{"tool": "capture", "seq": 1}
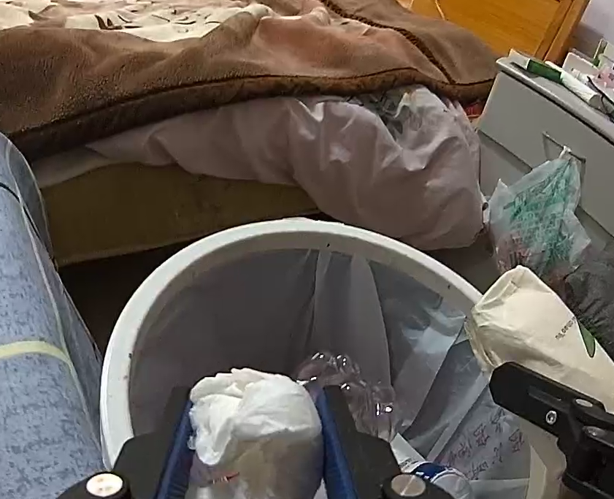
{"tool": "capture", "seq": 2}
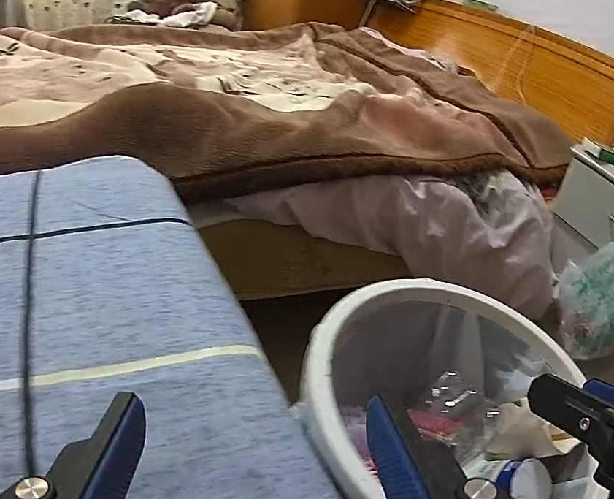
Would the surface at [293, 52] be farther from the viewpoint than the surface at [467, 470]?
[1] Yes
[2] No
1
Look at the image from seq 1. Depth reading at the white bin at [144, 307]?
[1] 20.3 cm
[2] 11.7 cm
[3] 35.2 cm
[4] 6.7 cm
1
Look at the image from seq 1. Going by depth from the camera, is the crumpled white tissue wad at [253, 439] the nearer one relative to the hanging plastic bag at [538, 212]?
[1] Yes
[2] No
1
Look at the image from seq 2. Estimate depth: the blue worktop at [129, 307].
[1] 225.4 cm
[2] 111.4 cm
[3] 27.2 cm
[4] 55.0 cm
3
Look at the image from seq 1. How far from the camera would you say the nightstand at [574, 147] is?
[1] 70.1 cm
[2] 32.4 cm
1
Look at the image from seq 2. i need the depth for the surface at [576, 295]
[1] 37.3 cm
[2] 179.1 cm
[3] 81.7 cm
3
